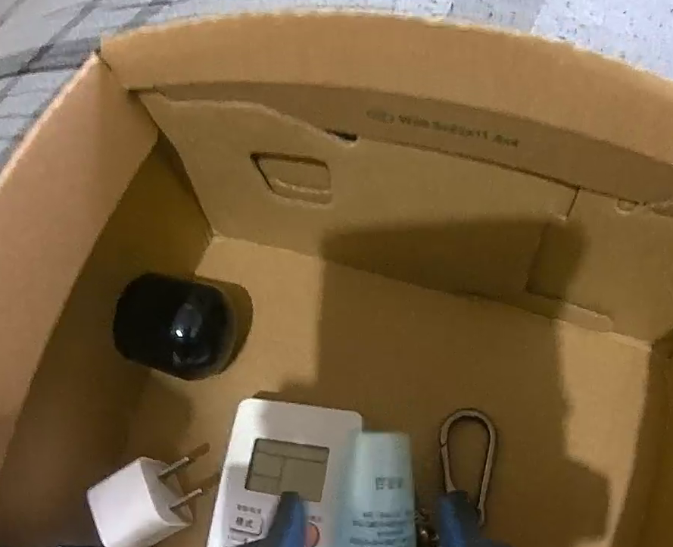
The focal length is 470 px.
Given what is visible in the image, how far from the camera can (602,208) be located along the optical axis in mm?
113

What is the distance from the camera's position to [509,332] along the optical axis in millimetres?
169

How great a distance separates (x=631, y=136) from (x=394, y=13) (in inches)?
2.34

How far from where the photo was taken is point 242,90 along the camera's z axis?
0.130 m

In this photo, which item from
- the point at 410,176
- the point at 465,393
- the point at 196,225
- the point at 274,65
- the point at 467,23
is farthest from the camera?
the point at 196,225

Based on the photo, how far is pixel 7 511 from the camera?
109 millimetres

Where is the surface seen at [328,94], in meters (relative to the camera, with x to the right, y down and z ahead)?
(-0.003, -0.049, 0.120)

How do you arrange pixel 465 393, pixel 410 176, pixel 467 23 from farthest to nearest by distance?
1. pixel 465 393
2. pixel 410 176
3. pixel 467 23

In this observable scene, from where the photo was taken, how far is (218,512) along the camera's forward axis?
0.140 metres

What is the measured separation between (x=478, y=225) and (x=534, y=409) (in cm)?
7.0

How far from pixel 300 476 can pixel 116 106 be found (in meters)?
0.139

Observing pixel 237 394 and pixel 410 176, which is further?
pixel 237 394

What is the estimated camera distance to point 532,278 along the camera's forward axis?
155mm

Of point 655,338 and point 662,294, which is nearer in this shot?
point 662,294

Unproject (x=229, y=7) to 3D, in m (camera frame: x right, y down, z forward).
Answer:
(-0.089, -0.223, 0.333)

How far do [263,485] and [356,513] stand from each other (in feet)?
0.129

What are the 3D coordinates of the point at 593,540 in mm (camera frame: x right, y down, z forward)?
(91, 90, 126)

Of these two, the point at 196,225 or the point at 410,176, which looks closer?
the point at 410,176

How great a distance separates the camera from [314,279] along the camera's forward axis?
0.195 meters

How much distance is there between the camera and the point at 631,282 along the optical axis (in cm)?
13.2

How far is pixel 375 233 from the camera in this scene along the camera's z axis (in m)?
0.170

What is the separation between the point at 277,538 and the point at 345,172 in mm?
108

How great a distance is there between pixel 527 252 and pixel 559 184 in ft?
0.116
